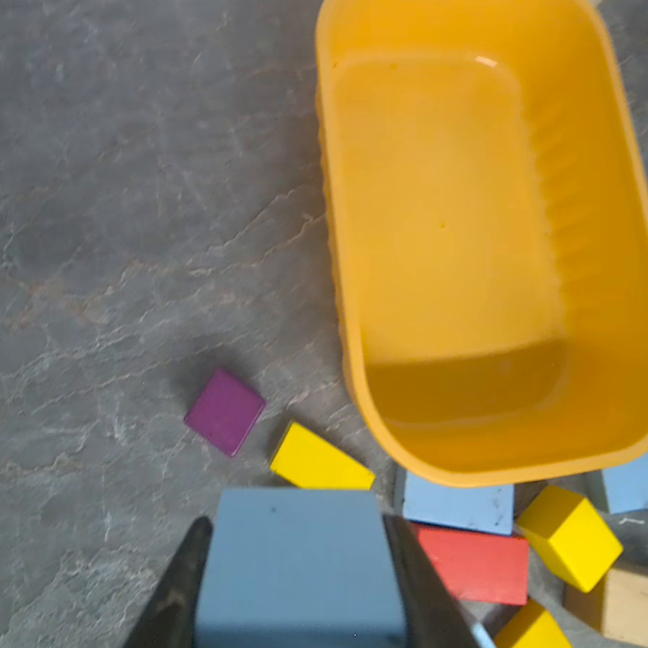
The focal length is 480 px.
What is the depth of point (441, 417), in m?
0.268
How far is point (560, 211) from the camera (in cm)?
29.2
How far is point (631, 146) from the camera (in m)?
0.250
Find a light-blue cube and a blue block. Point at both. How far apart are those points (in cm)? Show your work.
Light-blue cube: pixel (433, 505), depth ≈ 24.8 cm
Blue block: pixel (298, 610), depth ≈ 6.9 cm
Gap in the image plane ≈ 10.1 cm
Depth gap = 24.8 − 6.9 = 17.9 cm
Straight-line distance = √(gap in the image plane² + depth gap²) = √(10.1² + 17.9²) = 20.6 cm
